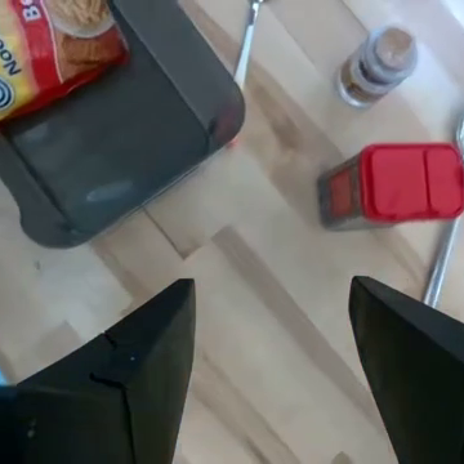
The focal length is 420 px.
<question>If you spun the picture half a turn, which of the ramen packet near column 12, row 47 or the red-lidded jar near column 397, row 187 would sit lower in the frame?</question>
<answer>The ramen packet</answer>
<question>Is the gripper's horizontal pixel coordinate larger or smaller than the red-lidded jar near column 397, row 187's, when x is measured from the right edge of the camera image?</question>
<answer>Larger</answer>
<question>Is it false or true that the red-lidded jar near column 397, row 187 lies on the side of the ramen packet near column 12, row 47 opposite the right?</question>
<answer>False</answer>
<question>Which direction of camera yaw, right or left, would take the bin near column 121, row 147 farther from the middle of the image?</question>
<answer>Right</answer>
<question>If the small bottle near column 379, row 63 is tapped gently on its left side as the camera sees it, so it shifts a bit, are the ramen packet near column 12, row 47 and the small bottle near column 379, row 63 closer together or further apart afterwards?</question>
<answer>Further apart</answer>
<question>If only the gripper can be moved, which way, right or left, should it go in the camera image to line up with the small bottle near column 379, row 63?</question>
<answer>Right</answer>
